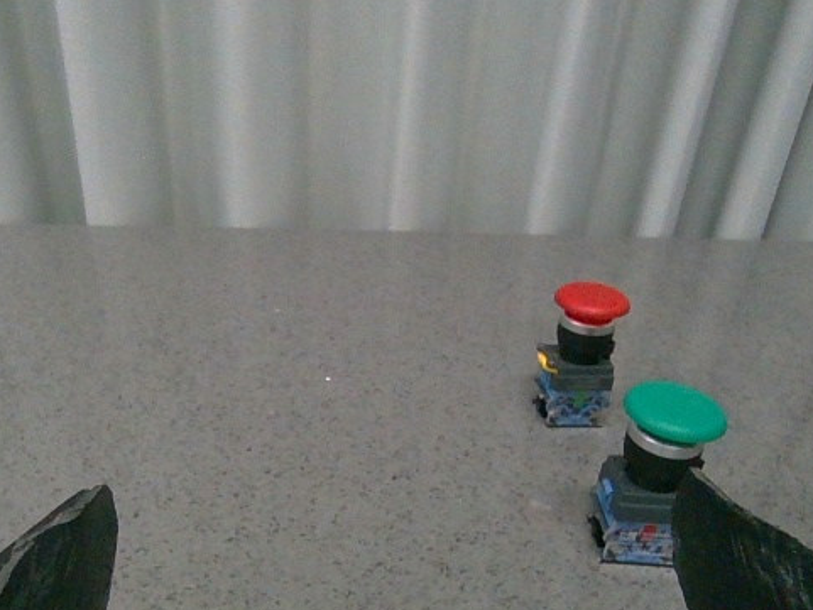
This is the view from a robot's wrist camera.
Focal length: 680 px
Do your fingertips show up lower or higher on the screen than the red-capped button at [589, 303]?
Lower
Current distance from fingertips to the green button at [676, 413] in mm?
Approximately 206 millimetres
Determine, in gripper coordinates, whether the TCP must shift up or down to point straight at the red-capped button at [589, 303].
Down
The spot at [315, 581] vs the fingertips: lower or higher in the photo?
Lower
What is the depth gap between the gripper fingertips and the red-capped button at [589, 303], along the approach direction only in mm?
Approximately 239 millimetres
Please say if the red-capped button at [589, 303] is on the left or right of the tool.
Right
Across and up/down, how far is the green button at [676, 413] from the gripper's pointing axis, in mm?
Right 130 millimetres, then down 79 millimetres
